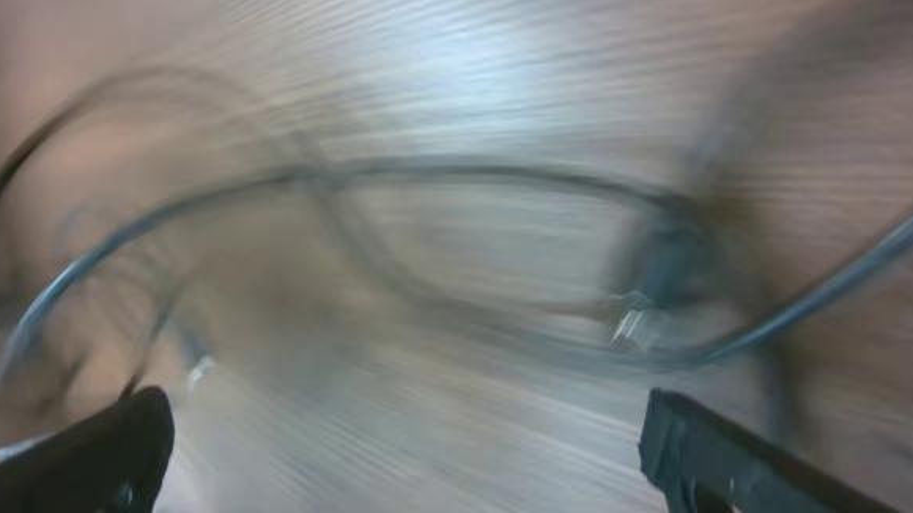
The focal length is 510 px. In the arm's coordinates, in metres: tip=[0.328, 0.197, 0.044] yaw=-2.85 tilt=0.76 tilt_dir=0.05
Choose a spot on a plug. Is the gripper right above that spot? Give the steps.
Plug: pixel (644, 312)
Spot straight below the gripper: (556, 324)
Gap right in the image ≈ 0.022 m
Gap up in the image ≈ 0.010 m
Image right, in the arm's axes = (cos(yaw), sin(yaw)) = (cos(-2.85), sin(-2.85)) = (-0.958, -0.287)
Image up, in the arm's axes = (-sin(yaw), cos(yaw)) = (0.287, -0.958)
Move = gap right * image right + gap up * image up = 0.022 * (-0.958, -0.287) + 0.010 * (0.287, -0.958) = (-0.018, -0.016) m
New position = tip + move = (0.328, 0.197) + (-0.018, -0.016) = (0.310, 0.181) m
Distance to move = sqrt((-0.018)^2 + (-0.016)^2) = 0.024 m
Lined up (within 0.02 m)? 0.024 >= 0.02, so no
